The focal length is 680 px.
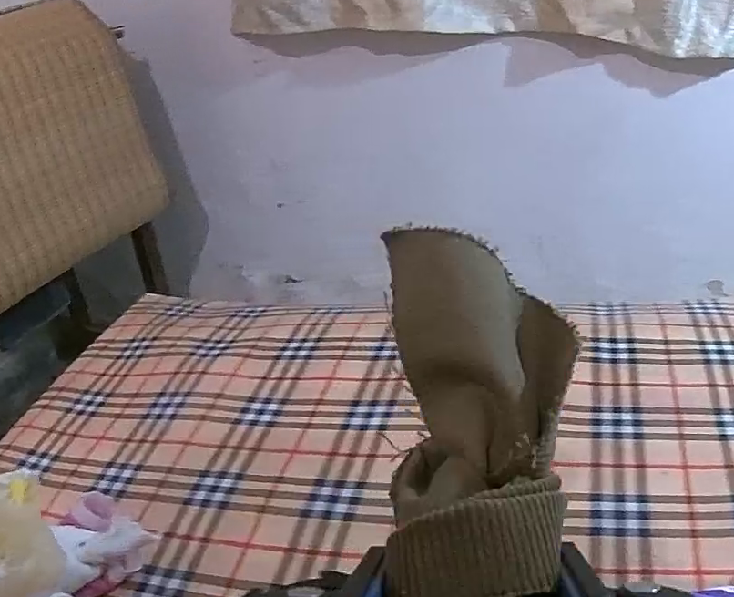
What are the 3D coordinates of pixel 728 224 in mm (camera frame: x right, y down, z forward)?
(578, -136, 994)

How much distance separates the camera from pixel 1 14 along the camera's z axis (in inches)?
39.57

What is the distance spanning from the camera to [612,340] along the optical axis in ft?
1.907

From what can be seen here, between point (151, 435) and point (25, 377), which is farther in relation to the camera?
point (25, 377)

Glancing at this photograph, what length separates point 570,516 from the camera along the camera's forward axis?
1.344 feet

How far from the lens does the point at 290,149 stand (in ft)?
4.105

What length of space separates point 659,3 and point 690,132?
21.6cm

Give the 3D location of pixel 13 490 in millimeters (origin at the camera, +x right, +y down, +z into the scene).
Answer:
(-124, 60, 204)

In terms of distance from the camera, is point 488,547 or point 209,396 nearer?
point 488,547

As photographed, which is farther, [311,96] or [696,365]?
[311,96]

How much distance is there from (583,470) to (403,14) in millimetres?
805

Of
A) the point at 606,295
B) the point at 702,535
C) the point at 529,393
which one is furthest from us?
the point at 606,295

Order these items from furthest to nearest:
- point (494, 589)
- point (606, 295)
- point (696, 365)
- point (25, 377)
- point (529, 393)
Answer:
point (25, 377) → point (606, 295) → point (696, 365) → point (529, 393) → point (494, 589)

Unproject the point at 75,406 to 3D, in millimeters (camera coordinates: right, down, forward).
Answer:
(-295, 98, 633)

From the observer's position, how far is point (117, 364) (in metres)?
0.694

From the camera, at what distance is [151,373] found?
0.667 meters

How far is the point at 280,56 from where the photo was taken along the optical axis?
1.174 m

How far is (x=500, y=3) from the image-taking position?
0.985m

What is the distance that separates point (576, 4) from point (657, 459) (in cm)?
74.0

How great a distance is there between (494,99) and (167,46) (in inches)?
25.67

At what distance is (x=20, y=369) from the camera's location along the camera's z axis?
1604 mm

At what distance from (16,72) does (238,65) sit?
41.7 cm

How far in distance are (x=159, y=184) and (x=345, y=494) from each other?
2.842ft
